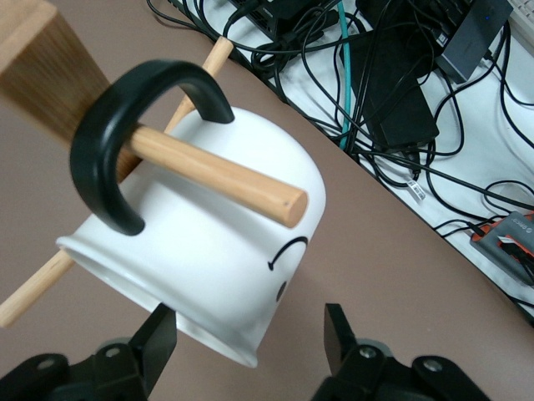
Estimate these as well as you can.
Operator: The wooden peg at pixel (213, 173) closer than 30 centimeters to the fingertips? True or false?
Robot: True.
